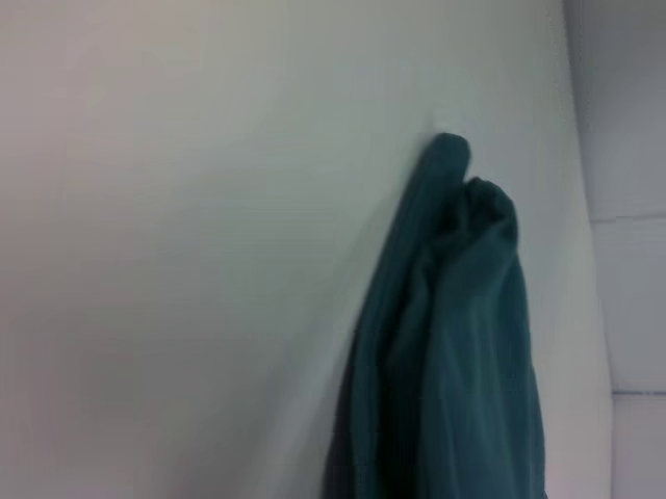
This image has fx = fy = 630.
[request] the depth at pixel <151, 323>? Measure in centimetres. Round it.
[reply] 12 centimetres
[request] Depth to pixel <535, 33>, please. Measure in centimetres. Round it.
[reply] 59 centimetres
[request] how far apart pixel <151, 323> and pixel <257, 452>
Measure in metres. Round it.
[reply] 0.05 metres
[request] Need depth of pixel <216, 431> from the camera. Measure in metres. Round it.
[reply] 0.14 metres
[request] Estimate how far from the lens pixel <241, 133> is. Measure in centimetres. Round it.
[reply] 15 centimetres
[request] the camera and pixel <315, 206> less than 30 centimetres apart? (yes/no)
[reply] yes
